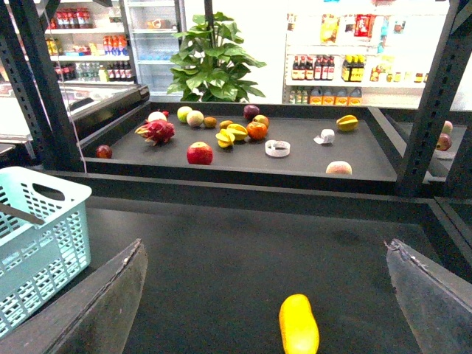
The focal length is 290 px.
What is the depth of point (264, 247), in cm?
71.7
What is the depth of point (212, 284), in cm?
62.5
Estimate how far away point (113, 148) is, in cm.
125.0
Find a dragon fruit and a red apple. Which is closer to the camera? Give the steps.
Dragon fruit: at (158, 130), depth ≈ 124.0 cm
Red apple: at (199, 151), depth ≈ 106.0 cm
Depths: 106.0 < 124.0
Closer: red apple
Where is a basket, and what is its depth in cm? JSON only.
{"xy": [41, 257], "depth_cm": 52.5}
